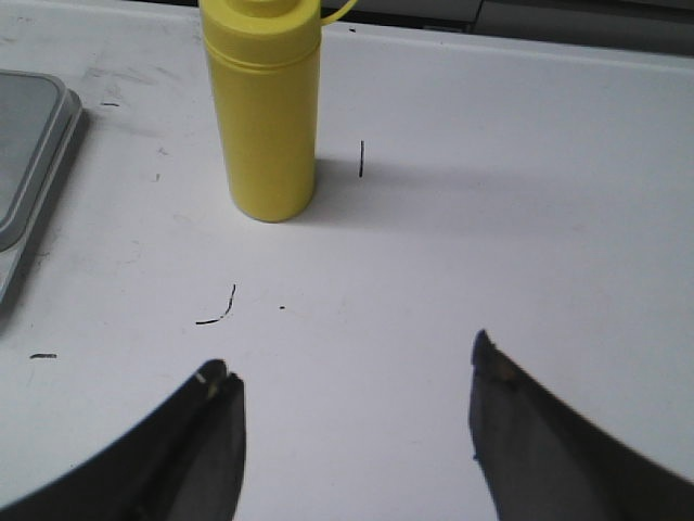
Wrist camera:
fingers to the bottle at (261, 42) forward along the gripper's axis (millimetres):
180
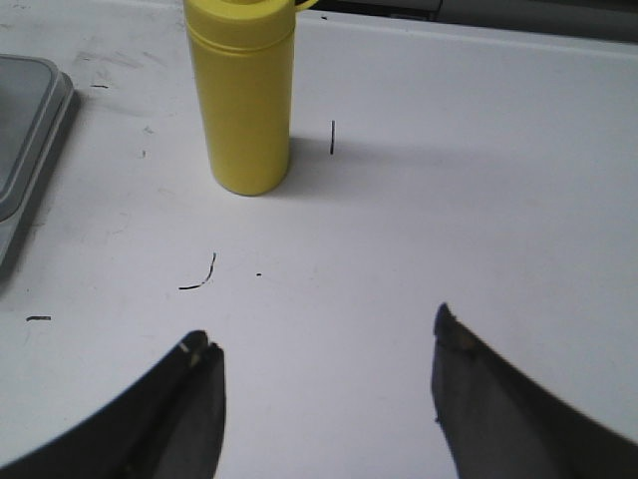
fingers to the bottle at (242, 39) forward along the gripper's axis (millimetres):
183
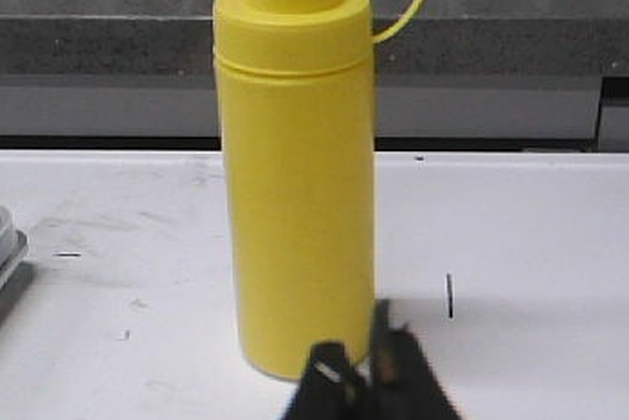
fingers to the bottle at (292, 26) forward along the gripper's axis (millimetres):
218
